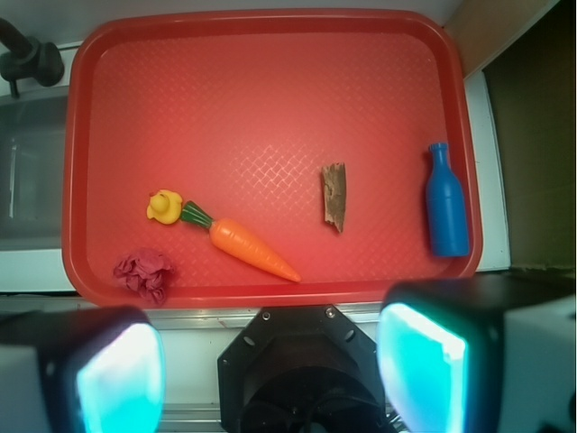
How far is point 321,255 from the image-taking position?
29.4 cm

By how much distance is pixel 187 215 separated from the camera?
28.5cm

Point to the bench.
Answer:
(225, 307)

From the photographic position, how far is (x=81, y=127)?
29.7cm

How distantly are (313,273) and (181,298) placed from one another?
0.127m

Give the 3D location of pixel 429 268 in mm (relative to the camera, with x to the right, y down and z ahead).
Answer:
(156, 48, 293)

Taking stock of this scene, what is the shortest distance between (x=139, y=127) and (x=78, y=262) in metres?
0.149

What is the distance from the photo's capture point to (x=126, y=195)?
11.80 inches

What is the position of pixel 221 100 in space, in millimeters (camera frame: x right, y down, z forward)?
(-55, -126, 309)

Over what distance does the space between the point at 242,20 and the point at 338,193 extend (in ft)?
0.678

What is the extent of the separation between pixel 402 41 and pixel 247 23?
0.560 feet

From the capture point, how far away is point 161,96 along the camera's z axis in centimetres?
30.9

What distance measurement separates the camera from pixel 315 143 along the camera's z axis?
1.000 feet

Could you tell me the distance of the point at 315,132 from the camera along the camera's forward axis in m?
0.306

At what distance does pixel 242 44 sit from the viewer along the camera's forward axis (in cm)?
31.4
